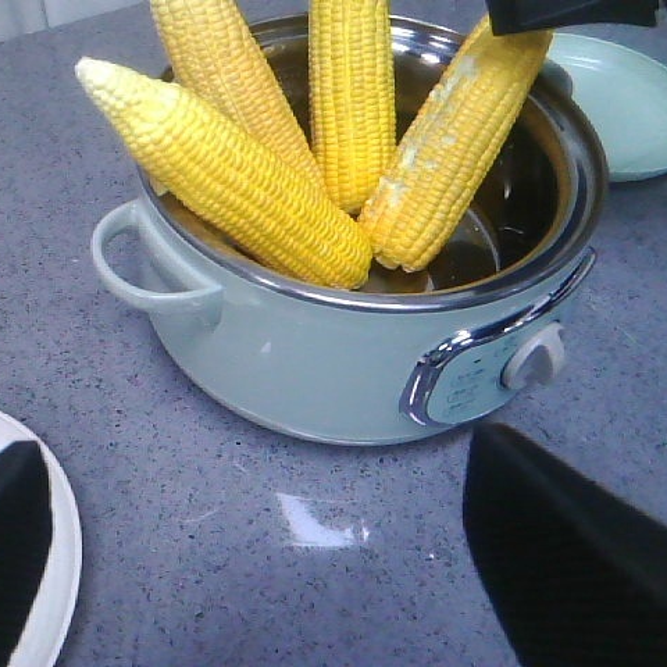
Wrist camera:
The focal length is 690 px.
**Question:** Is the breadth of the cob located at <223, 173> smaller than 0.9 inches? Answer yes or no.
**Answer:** no

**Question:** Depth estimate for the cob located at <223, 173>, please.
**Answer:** 31.1 centimeters

